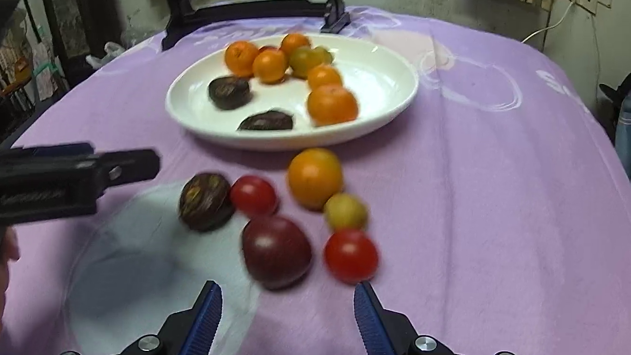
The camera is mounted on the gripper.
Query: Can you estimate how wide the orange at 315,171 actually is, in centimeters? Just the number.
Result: 3.7
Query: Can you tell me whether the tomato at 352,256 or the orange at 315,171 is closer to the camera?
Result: tomato
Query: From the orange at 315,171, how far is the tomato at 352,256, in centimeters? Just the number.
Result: 6.0
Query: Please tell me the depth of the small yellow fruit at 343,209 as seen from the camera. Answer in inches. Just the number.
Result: 6.5
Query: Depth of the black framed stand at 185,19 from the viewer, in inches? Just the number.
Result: 20.0
